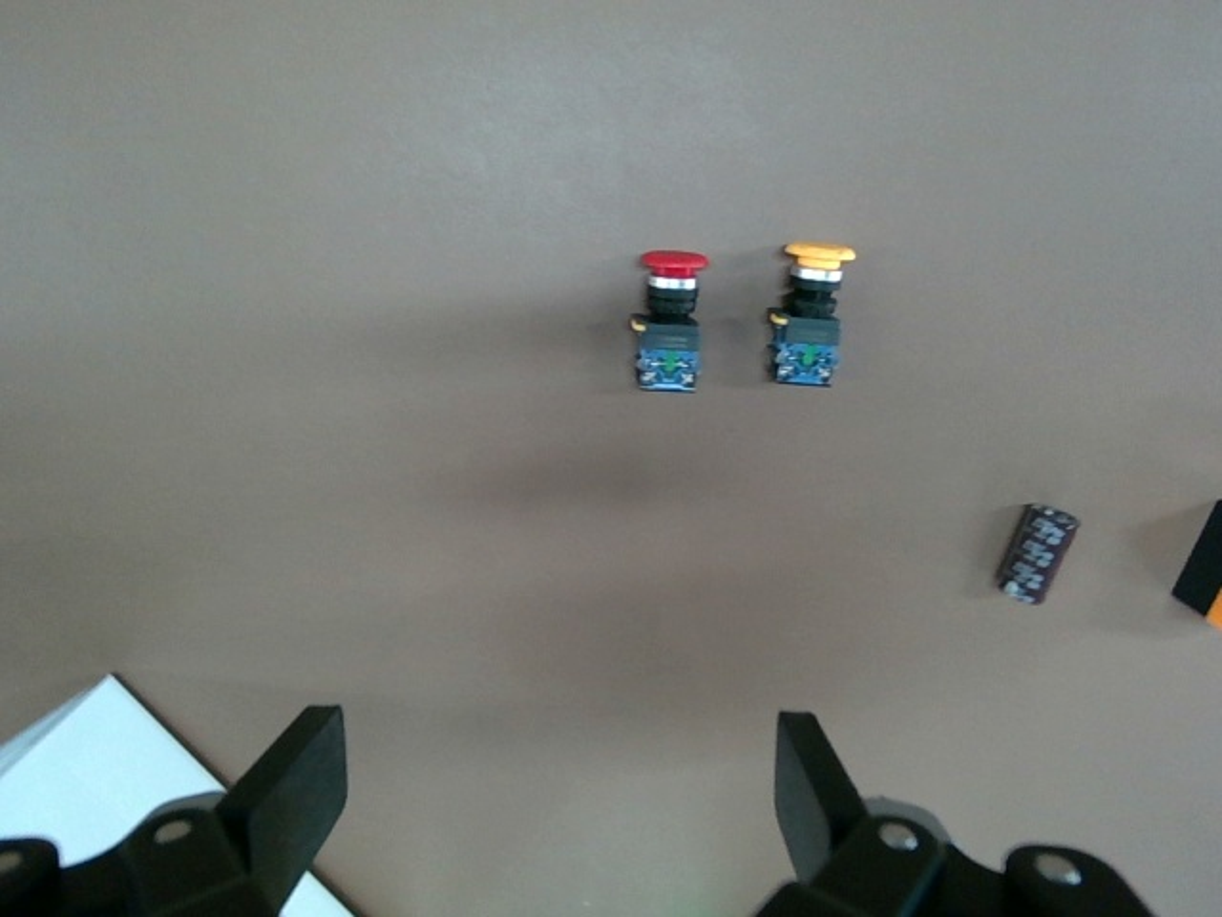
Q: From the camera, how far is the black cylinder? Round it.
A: The z-distance from the camera to the black cylinder is 19 in.
